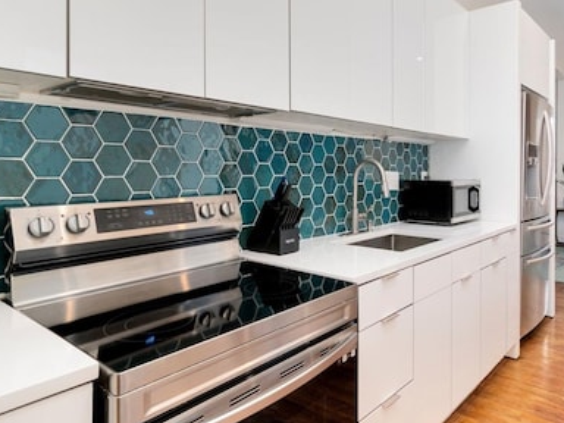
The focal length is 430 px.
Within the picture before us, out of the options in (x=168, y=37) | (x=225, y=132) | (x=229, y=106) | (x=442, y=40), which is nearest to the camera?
(x=168, y=37)

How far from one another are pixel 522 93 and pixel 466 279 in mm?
1394

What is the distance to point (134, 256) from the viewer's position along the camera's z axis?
1.39 metres

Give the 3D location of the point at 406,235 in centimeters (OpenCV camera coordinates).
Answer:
(70, 13, 233)

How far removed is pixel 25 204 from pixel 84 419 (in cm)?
69

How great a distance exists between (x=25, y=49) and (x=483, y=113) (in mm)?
2564

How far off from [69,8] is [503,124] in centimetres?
249

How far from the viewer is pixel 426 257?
5.55ft

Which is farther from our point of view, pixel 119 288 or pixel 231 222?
pixel 231 222

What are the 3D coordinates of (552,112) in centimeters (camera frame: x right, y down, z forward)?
(221, -81, 321)

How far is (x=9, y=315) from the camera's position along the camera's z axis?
3.68 ft

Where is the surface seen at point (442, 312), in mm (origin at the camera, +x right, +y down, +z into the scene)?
(715, 441, 1850)

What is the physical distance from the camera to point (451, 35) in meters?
2.49

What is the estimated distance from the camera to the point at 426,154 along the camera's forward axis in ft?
9.79

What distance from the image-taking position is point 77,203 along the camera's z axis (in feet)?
4.46

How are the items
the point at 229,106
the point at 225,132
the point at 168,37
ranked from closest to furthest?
1. the point at 168,37
2. the point at 229,106
3. the point at 225,132

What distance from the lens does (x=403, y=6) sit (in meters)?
2.03

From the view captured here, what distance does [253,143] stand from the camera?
184 cm

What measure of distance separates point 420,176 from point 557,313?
184cm

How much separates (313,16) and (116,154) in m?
0.86

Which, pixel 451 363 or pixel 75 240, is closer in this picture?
pixel 75 240

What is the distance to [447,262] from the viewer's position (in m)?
1.86

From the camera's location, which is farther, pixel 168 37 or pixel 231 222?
pixel 231 222
